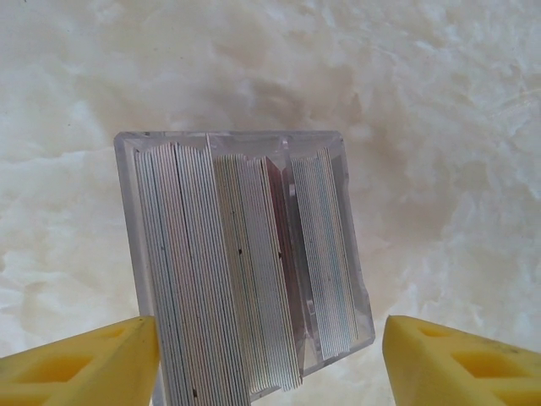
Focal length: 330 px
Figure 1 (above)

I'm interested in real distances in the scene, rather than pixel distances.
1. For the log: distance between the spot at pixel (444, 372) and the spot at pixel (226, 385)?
6.3 centimeters.
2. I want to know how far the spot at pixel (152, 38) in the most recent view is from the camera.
17.8 centimeters.
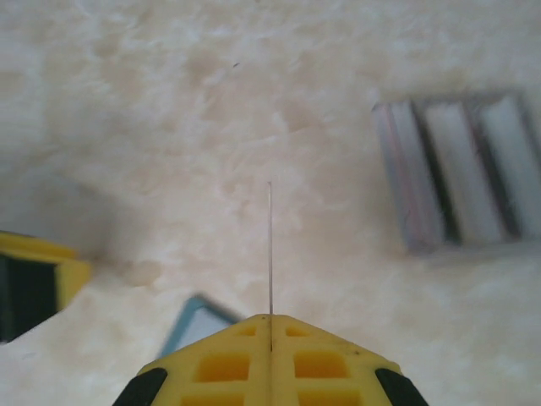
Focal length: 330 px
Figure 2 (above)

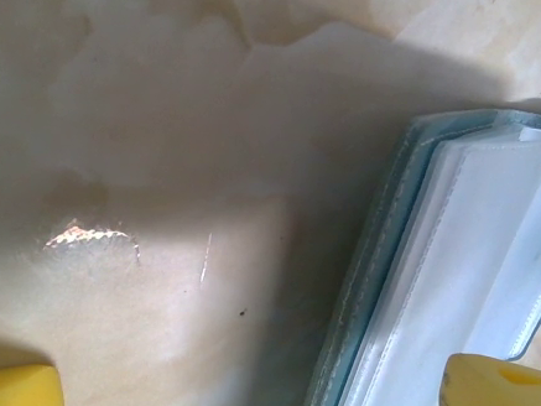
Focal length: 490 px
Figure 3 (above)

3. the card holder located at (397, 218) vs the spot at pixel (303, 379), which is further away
The spot at pixel (303, 379).
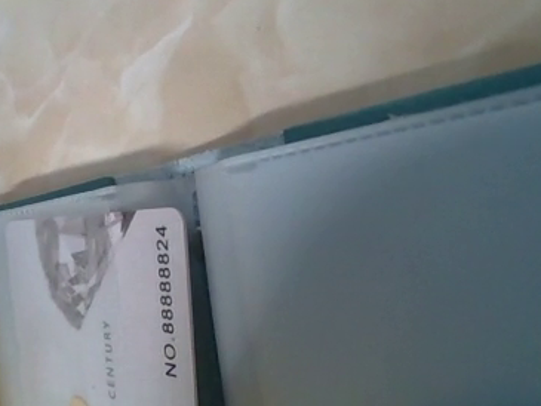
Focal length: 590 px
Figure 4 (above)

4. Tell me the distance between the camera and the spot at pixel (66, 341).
11.1 centimeters.
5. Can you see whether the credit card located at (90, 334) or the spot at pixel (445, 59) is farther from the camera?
The credit card located at (90, 334).
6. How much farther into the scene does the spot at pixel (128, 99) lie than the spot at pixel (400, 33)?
3.2 centimeters.
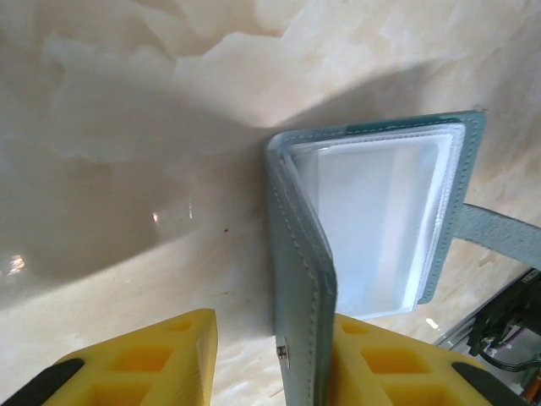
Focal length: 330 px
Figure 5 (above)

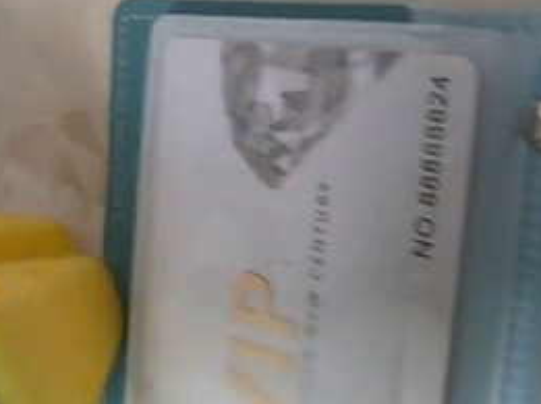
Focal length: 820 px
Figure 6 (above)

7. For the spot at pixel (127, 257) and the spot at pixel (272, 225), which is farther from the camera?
The spot at pixel (127, 257).
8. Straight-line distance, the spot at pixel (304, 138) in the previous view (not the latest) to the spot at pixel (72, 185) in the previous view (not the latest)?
7.2 centimeters.
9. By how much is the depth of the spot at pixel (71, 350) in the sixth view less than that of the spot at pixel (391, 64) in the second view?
16.3 centimeters.
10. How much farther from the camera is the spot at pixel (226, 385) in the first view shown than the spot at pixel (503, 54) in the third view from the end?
2.6 centimeters.
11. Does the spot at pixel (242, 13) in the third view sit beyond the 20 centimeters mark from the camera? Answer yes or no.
No.
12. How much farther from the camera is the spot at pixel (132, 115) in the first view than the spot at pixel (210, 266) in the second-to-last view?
4.7 centimeters.
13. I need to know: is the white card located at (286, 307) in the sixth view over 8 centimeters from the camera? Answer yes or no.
Yes.
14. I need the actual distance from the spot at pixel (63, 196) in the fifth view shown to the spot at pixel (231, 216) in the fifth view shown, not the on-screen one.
5.3 centimeters.
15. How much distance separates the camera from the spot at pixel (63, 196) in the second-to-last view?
8.8 centimeters.
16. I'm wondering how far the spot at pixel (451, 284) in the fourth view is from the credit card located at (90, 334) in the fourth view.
6.8 centimeters.
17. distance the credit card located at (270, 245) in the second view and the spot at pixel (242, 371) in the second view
20.3 centimeters.
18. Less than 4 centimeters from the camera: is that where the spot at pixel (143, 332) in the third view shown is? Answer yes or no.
No.
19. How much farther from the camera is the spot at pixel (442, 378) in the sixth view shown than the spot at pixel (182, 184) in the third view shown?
2.4 centimeters.
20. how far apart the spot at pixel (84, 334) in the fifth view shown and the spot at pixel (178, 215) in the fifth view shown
5.0 centimeters.
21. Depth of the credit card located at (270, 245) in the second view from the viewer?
27.5 centimeters.
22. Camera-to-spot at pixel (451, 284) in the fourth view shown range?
6.8 centimeters.
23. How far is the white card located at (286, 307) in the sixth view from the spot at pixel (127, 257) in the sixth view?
3.8 centimeters.
